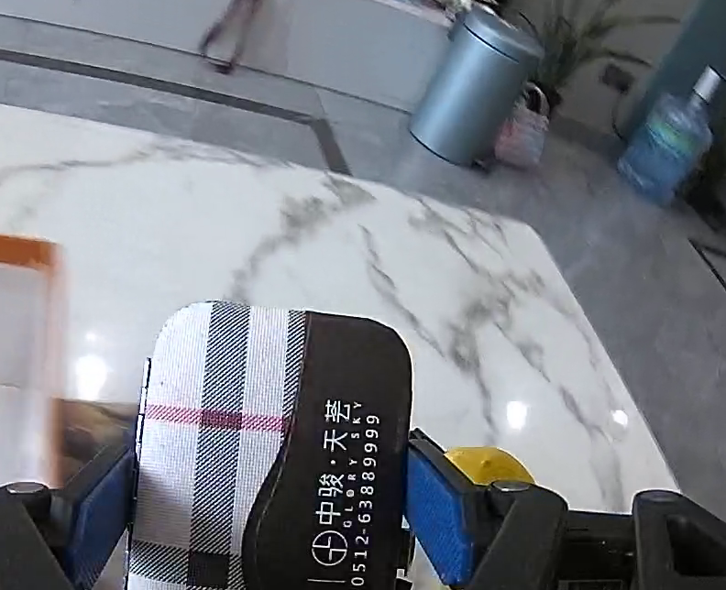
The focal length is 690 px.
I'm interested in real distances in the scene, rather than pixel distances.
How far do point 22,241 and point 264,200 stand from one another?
0.329 metres

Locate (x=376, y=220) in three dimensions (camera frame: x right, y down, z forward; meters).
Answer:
(0.013, -0.071, 0.654)

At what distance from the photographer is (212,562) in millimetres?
125

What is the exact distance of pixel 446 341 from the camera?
0.565m

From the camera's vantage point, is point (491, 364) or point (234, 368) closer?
point (234, 368)

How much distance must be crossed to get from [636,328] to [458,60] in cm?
83.6

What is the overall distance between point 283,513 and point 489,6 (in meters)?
2.044

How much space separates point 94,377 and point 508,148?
5.819ft

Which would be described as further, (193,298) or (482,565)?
(193,298)

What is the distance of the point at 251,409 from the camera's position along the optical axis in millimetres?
134

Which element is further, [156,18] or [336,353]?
[156,18]

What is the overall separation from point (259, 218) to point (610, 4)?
2.070m

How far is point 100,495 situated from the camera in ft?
0.366

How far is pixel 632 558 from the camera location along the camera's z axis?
9.1 cm

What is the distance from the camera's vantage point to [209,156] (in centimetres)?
61.1

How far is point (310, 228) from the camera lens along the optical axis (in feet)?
1.951

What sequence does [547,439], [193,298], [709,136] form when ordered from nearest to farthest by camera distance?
[193,298], [547,439], [709,136]

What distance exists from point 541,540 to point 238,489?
64 millimetres

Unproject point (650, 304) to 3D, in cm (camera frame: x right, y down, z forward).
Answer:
(81.7, 2.7, 182.5)

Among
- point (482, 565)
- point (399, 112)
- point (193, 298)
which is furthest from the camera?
point (399, 112)

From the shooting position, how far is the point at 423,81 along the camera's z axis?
1.931 meters

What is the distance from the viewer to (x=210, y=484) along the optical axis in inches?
5.07

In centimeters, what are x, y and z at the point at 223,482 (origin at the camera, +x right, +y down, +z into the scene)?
(-2.7, 3.7, 12.9)
